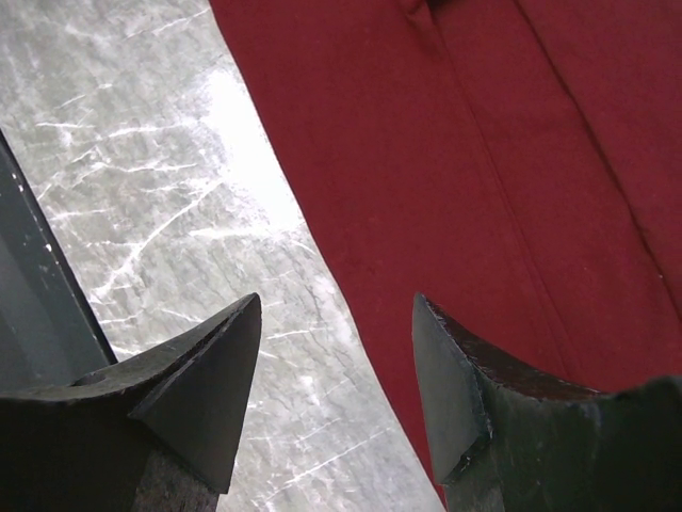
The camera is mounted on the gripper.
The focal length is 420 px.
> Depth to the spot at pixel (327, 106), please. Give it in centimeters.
about 27.3 cm
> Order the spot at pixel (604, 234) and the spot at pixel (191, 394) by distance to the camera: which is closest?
the spot at pixel (191, 394)
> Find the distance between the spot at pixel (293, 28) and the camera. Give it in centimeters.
about 27.3 cm
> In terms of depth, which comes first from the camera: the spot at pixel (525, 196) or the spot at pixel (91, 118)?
the spot at pixel (525, 196)
